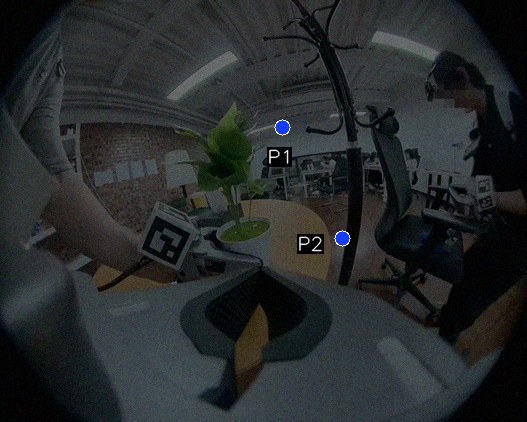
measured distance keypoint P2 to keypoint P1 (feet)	15
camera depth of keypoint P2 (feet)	5
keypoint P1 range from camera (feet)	14
